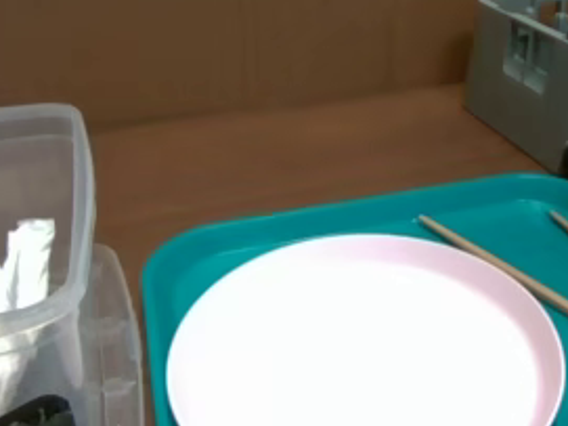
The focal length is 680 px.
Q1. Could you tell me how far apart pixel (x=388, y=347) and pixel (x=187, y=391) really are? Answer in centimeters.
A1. 10.1

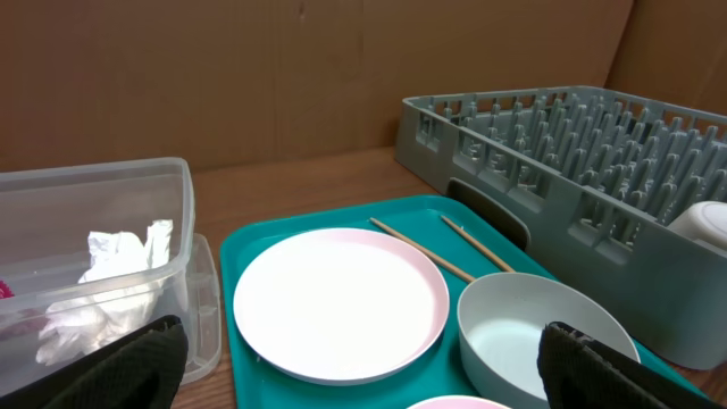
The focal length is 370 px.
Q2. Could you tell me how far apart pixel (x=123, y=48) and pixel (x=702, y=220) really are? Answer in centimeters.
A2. 64.0

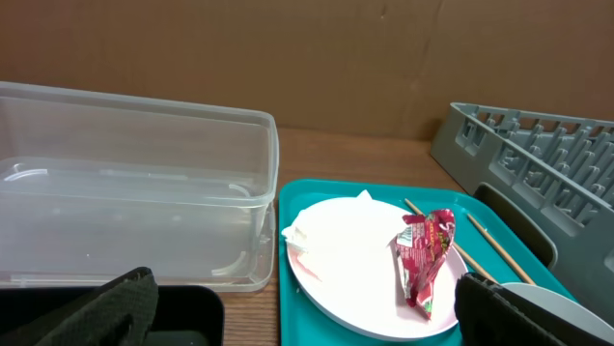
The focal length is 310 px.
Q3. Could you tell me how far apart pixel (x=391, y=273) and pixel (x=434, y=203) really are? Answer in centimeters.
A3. 17.9

